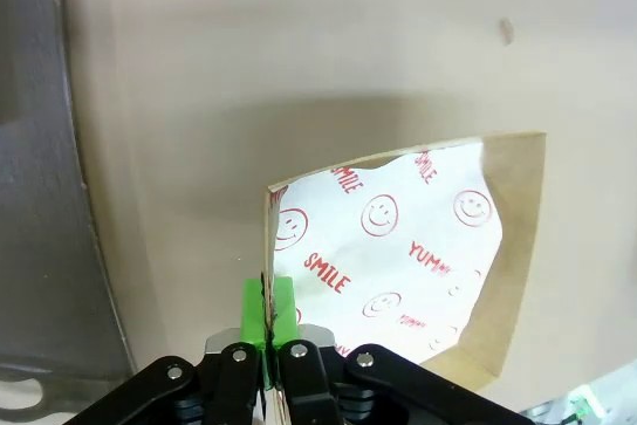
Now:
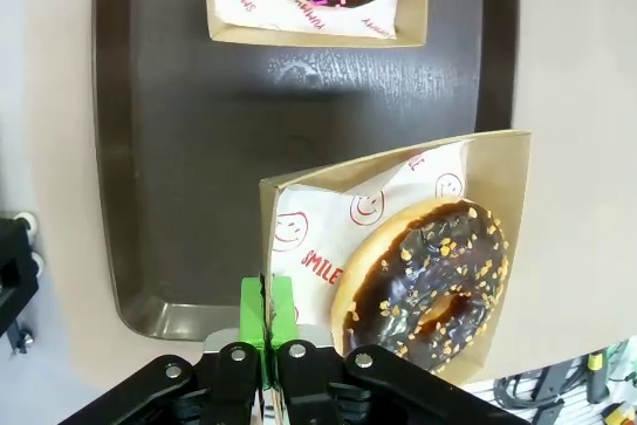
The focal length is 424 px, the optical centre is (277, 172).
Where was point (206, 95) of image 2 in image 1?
out of view
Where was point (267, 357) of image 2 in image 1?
on the gripper
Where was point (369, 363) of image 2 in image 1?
on the gripper
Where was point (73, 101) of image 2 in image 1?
out of view
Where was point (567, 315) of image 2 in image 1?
hidden
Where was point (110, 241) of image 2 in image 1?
out of view
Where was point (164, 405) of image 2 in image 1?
on the gripper
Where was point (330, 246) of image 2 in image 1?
moved
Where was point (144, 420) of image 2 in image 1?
on the gripper
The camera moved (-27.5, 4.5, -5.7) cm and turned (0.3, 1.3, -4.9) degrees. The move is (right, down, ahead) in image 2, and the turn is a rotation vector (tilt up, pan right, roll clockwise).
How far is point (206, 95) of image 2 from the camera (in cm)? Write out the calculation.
Same point in image 1: out of view, so can't triangulate
Depth ≈ 28.1 cm
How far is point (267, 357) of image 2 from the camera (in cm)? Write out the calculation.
Same point in image 1: it moves with the camera, so can't triangulate
Depth ≈ 11.1 cm
